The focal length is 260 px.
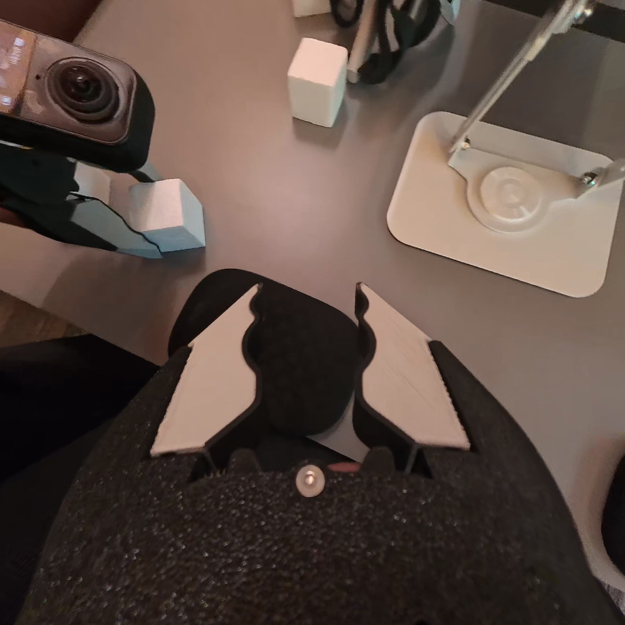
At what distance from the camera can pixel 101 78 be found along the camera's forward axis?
11.0 cm

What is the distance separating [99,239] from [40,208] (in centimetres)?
4.0

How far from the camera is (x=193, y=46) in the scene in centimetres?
33.0

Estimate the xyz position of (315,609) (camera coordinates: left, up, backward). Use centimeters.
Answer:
(0.0, -4.2, -3.7)

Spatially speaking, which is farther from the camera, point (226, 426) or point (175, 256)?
point (175, 256)

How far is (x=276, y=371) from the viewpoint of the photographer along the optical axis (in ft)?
0.799

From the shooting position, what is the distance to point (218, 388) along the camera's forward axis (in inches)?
2.96

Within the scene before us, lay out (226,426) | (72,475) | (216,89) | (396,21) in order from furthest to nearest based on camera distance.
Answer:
(216,89), (396,21), (72,475), (226,426)

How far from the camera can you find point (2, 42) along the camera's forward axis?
0.102m

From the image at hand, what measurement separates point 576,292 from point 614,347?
63 millimetres

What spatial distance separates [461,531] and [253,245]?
0.914ft

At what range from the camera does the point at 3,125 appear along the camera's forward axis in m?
0.108

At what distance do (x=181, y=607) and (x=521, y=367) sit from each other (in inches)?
12.37

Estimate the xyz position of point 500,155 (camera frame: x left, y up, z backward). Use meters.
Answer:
(-0.208, 0.174, -0.290)

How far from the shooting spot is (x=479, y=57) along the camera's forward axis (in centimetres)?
31.6

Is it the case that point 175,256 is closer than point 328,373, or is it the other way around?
point 328,373

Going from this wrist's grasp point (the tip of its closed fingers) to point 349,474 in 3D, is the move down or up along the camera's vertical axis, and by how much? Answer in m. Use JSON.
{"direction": "down", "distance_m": 0.046}

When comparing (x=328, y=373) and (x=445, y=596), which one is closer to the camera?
(x=445, y=596)

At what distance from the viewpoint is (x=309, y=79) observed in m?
0.259

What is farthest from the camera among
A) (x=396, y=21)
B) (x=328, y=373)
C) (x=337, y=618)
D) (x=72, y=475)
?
(x=396, y=21)

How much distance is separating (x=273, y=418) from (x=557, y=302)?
0.305 metres

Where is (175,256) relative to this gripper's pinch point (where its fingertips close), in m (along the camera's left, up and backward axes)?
(0.148, 0.047, -0.132)

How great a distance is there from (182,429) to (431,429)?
0.062 m

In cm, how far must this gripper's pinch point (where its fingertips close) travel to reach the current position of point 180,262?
19.7

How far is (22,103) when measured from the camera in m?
0.103

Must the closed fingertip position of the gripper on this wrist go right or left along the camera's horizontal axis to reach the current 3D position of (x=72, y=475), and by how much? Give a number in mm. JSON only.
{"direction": "left", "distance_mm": 145}

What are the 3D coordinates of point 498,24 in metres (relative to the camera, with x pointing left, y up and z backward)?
(-0.229, 0.355, -0.323)
